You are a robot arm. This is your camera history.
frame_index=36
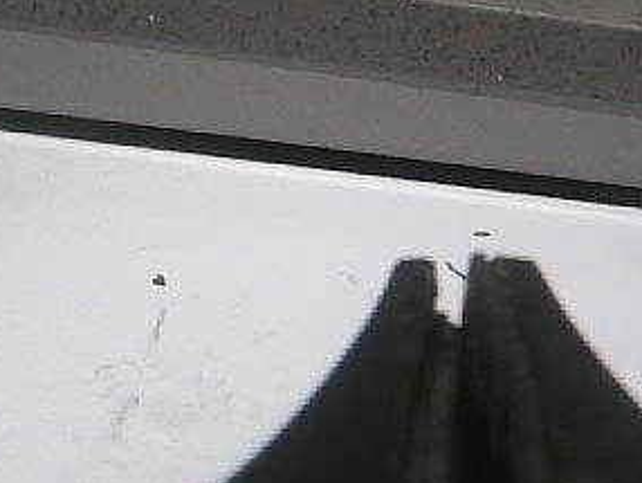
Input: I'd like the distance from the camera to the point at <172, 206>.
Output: 525 millimetres
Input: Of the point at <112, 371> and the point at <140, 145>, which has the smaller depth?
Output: the point at <112, 371>
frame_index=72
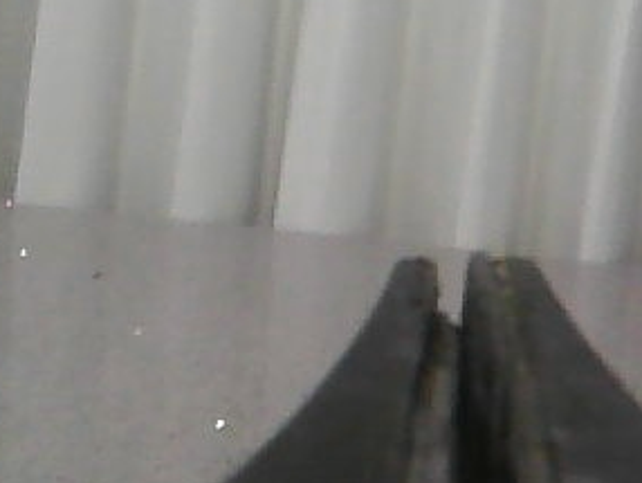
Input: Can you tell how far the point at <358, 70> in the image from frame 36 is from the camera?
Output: 535 millimetres
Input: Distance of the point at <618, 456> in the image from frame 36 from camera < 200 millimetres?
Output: yes
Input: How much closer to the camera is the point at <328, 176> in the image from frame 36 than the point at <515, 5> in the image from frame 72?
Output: 586 millimetres
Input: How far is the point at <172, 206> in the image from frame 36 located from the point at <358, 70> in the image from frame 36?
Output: 108 millimetres
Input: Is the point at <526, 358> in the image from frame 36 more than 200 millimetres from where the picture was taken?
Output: no
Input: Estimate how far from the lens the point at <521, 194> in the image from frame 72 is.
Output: 1221 millimetres
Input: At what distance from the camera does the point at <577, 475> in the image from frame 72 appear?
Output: 78 millimetres
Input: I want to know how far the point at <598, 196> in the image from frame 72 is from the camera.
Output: 1168 millimetres
